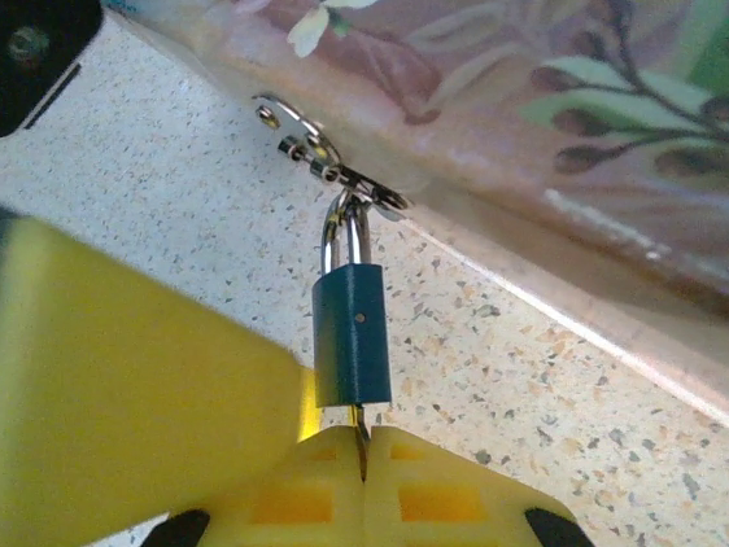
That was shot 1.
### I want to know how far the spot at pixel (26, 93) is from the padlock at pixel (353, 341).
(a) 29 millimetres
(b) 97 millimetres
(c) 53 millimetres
b

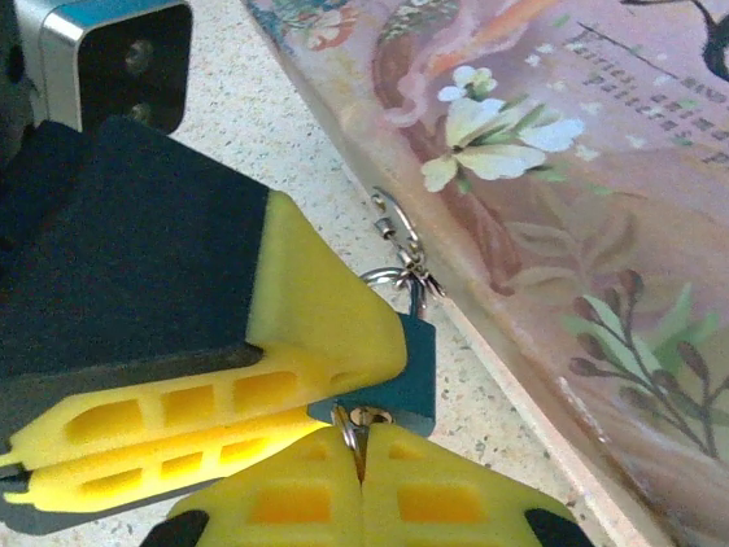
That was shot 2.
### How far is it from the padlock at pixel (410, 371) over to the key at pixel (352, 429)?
23 millimetres

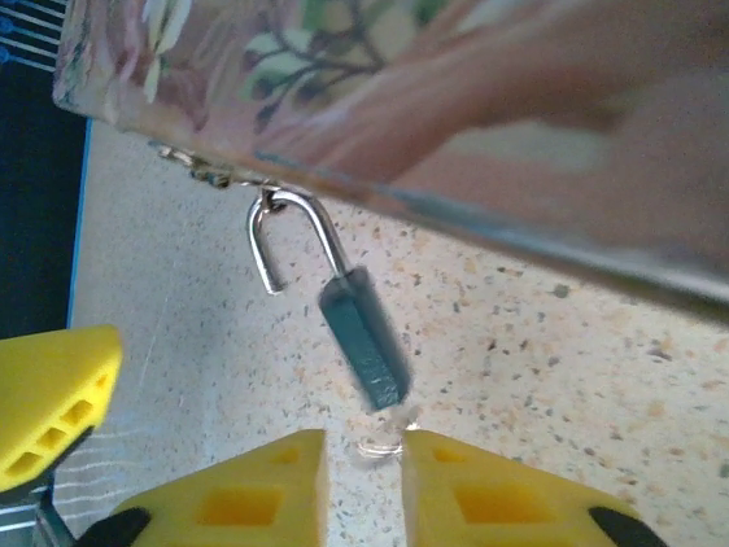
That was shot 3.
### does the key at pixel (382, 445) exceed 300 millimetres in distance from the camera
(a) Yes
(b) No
b

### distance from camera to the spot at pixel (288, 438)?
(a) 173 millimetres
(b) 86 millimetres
b

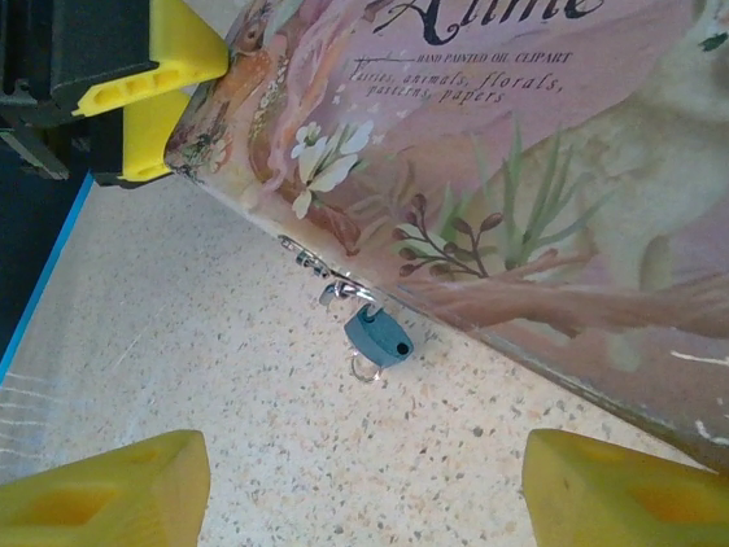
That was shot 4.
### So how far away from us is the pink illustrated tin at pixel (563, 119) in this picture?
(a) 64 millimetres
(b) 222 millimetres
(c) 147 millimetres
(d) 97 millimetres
d

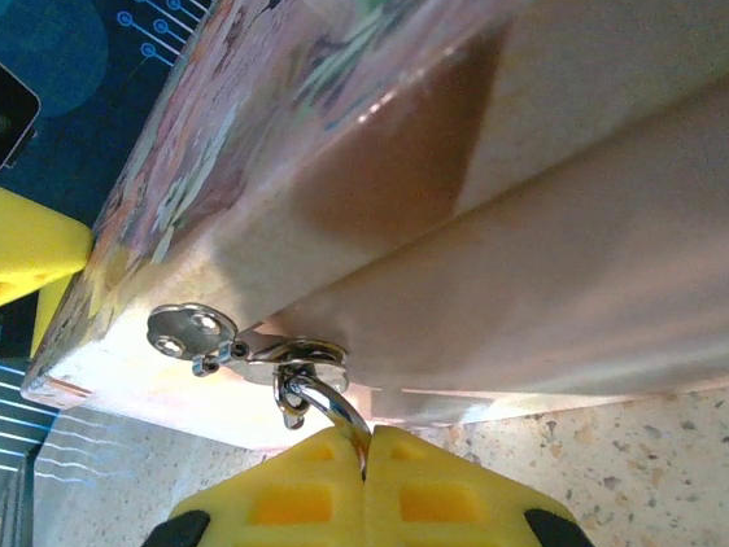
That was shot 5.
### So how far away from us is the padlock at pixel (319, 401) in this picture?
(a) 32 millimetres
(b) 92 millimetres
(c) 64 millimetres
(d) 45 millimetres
b

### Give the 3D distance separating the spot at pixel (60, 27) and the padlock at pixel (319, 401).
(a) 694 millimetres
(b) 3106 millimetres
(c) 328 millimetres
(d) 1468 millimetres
a

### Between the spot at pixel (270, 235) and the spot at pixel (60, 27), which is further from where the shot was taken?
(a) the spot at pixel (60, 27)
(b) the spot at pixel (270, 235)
a

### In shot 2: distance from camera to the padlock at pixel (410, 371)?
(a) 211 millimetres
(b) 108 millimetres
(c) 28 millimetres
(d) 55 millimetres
b

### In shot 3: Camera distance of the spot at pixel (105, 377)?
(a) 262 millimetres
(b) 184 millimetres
b

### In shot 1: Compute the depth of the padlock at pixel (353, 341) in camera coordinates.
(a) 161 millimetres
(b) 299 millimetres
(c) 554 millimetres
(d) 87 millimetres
d

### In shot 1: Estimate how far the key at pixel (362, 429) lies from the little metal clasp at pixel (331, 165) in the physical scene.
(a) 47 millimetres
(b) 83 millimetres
a

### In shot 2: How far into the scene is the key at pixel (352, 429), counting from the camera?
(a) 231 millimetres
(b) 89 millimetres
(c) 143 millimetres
b

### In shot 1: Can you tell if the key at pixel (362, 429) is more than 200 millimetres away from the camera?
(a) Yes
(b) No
b

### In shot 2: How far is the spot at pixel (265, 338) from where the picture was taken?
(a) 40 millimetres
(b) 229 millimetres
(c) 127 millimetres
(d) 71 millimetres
d

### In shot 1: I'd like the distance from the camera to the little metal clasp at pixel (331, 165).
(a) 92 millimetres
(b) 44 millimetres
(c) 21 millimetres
a

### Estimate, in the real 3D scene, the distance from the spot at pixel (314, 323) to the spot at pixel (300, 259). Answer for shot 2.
12 millimetres

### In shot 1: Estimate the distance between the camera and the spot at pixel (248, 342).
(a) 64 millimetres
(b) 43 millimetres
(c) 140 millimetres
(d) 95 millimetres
a

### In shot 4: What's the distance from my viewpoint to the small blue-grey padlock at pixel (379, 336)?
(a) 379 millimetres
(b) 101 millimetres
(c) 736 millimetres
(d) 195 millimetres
d

